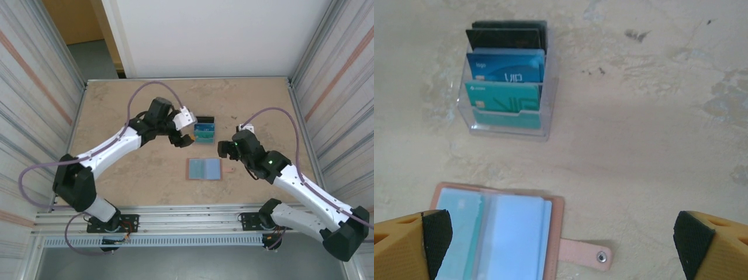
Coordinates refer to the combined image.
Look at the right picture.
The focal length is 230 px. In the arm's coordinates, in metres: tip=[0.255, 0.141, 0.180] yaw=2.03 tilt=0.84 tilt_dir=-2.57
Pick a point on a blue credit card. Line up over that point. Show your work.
Blue credit card: pixel (508, 68)
Spot straight below the gripper: (582, 225)
Error right in the picture: about -0.077 m
Error up in the picture: about 0.170 m
Picture right, in the arm's axes = (cos(yaw), sin(yaw)) = (cos(2.03), sin(2.03)) = (-0.443, 0.896)
Picture up, in the arm's axes = (-sin(yaw), cos(yaw)) = (-0.896, -0.443)
Move = error right * picture right + error up * picture up = -0.077 * (-0.443, 0.896) + 0.170 * (-0.896, -0.443) = (-0.118, -0.144) m
New position = tip + move = (0.255, 0.141) + (-0.118, -0.144) = (0.137, -0.003) m
Length of the move = sqrt((-0.118)^2 + (-0.144)^2) = 0.186 m
Lined up to begin with (within 0.02 m)? 0.186 >= 0.02, so no
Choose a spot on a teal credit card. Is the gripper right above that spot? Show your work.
Teal credit card: pixel (504, 99)
Spot straight below the gripper: (582, 225)
Error right in the picture: about -0.085 m
Error up in the picture: about 0.138 m
Picture right, in the arm's axes = (cos(yaw), sin(yaw)) = (cos(2.03), sin(2.03)) = (-0.443, 0.896)
Picture up, in the arm's axes = (-sin(yaw), cos(yaw)) = (-0.896, -0.443)
Move = error right * picture right + error up * picture up = -0.085 * (-0.443, 0.896) + 0.138 * (-0.896, -0.443) = (-0.086, -0.137) m
New position = tip + move = (0.255, 0.141) + (-0.086, -0.137) = (0.169, 0.004) m
Length of the move = sqrt((-0.086)^2 + (-0.137)^2) = 0.162 m
Lined up (within 0.02 m)? 0.162 >= 0.02, so no
